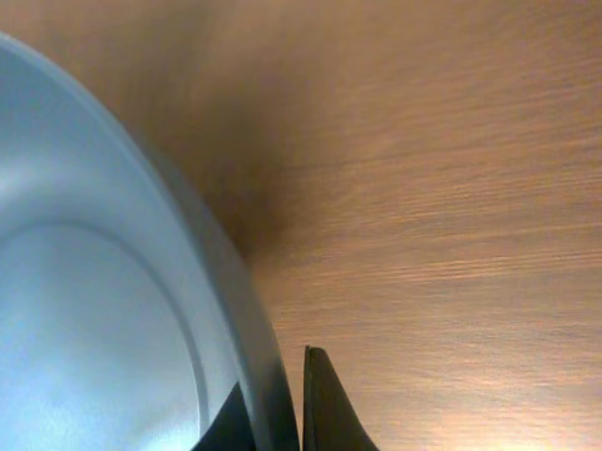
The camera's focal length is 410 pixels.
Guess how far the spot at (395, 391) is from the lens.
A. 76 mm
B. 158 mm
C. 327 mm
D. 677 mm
B

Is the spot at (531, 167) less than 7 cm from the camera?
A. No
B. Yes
A

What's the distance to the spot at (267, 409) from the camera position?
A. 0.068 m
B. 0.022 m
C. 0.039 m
A

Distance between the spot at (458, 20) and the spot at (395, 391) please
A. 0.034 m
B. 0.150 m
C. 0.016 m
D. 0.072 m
B

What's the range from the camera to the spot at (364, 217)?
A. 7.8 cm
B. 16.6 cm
B

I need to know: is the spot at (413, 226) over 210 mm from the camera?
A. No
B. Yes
A

